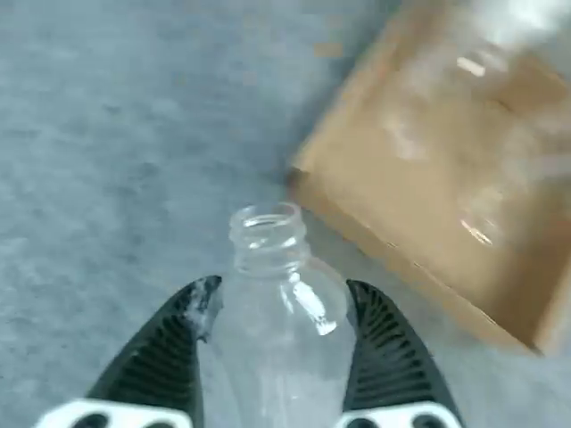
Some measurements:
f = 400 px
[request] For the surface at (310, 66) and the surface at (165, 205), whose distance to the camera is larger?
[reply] The surface at (310, 66) is the farther one.
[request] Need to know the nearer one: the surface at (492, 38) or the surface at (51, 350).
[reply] The surface at (51, 350), by the look of it.
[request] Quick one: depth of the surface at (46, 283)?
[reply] 20.8 centimetres.
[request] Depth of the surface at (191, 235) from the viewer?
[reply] About 22.5 centimetres.
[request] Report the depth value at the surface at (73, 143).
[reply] The camera is 23.0 centimetres from the surface at (73, 143).
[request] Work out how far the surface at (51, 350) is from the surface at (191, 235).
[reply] About 8.8 centimetres.
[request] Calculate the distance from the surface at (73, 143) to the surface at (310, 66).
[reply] Best guess: 15.1 centimetres.
